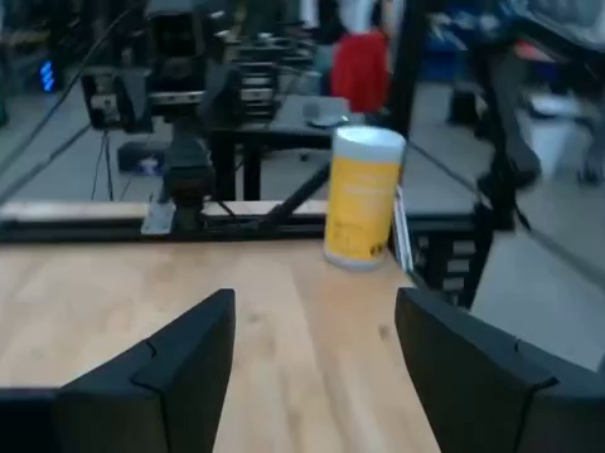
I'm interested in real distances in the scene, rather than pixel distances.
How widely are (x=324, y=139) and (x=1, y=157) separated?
3.540m

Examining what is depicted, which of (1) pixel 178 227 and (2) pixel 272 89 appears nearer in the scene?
(2) pixel 272 89

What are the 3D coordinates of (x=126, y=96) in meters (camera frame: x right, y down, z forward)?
(-0.159, -0.118, 0.358)

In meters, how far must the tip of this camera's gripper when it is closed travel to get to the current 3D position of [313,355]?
0.415

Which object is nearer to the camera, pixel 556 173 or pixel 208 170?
pixel 208 170

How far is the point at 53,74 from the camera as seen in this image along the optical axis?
16.414ft

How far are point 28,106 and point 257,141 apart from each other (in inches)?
201.91

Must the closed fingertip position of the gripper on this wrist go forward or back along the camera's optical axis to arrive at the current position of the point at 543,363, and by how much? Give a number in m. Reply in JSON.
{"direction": "back", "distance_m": 0.042}

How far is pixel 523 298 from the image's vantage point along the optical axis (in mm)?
2317

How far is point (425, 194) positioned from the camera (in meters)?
3.145

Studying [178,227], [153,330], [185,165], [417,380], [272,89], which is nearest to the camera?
[417,380]

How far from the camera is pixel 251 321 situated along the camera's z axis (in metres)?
0.547

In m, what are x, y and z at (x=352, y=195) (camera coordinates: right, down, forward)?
(0.074, -0.047, 0.627)

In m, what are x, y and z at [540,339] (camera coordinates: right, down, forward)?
(1.151, 0.550, 2.045)

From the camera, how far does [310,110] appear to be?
1.426 m

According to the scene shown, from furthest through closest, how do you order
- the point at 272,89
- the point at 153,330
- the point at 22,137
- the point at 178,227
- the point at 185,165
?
the point at 22,137
the point at 178,227
the point at 185,165
the point at 153,330
the point at 272,89

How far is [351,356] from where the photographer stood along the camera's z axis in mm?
504

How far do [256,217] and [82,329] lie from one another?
375 millimetres

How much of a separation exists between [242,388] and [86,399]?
44.3 cm

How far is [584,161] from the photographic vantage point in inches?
154.70

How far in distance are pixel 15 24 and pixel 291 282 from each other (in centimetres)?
562.7

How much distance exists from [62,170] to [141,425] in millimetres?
3793

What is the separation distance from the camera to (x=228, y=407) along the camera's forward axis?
1.387 feet

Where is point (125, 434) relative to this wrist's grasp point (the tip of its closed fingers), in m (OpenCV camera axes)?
(-0.024, 0.004, -0.064)

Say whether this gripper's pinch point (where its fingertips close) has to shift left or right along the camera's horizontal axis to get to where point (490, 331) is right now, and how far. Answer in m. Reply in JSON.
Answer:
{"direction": "right", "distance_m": 0.033}

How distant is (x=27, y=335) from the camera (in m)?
0.488
